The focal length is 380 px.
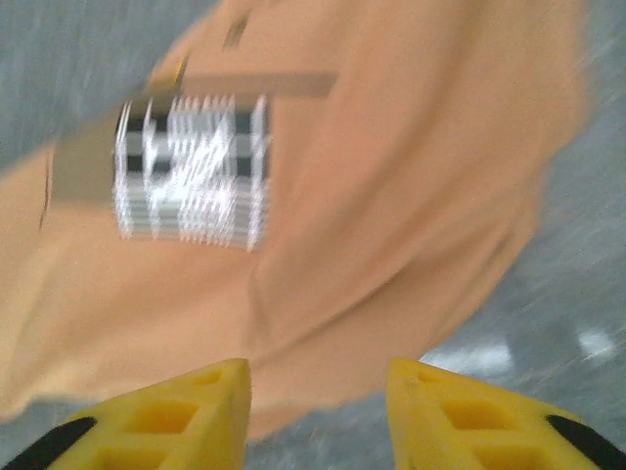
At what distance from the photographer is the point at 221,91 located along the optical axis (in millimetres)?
152

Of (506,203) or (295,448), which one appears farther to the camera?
(295,448)

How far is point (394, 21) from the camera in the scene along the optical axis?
13.8cm

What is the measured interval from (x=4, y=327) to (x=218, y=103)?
0.659ft

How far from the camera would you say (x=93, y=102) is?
205 millimetres

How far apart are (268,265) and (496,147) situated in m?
0.102

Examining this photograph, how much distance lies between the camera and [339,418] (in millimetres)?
211

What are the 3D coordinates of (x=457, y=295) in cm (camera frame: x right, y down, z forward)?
(6.0, 2.7, 16.3)

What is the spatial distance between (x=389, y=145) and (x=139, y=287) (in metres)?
0.137

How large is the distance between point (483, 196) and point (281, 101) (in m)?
0.086

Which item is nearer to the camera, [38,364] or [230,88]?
[230,88]

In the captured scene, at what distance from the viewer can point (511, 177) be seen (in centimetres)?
14.6

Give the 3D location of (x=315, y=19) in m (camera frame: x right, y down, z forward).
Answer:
(-0.001, -0.080, 0.144)

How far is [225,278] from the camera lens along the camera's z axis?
17.4cm

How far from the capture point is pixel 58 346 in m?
0.218

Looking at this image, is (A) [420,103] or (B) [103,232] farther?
(B) [103,232]

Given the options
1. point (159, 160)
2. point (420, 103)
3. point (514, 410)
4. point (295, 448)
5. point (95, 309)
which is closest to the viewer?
point (514, 410)

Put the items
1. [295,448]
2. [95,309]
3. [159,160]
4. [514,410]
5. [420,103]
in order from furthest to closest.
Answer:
[295,448], [95,309], [159,160], [420,103], [514,410]

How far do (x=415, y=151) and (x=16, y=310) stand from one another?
0.777ft

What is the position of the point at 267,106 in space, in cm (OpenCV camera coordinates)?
(-1.9, -4.9, 14.9)

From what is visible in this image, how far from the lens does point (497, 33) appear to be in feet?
0.460

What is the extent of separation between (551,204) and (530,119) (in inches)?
1.37

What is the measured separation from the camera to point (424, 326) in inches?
6.66
